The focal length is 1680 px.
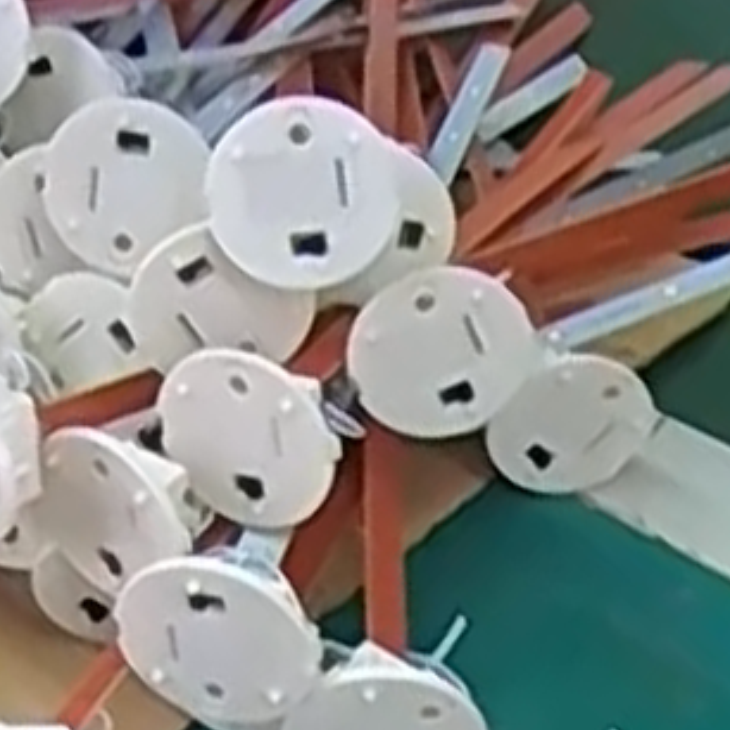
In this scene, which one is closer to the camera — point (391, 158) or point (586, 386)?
point (391, 158)

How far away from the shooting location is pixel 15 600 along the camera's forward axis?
1.238ft

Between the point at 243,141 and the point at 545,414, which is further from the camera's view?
the point at 545,414

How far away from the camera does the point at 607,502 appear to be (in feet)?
1.344

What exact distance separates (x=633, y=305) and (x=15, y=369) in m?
0.165

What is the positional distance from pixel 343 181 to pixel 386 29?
20.1 cm

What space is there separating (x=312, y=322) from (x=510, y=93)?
0.224 meters

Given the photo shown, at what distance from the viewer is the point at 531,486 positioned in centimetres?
40.9

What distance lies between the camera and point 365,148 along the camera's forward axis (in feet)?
1.089

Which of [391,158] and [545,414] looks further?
[545,414]

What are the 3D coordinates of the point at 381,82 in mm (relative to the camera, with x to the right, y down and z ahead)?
(5, -85, 503)

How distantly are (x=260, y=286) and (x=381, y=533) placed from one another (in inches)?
2.42

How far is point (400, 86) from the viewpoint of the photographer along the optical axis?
20.11 inches

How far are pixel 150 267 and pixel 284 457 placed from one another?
1.87 inches

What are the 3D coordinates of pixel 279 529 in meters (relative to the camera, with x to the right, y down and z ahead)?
(-0.017, 0.033, 0.341)

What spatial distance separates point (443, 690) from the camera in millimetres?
325

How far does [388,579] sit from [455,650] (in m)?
0.022

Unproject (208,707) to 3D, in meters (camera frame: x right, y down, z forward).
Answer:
(-0.030, 0.066, 0.330)

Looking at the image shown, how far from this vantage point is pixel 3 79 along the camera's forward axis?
39.2cm

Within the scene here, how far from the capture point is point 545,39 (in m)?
0.599

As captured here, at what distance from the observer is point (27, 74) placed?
15.37 inches
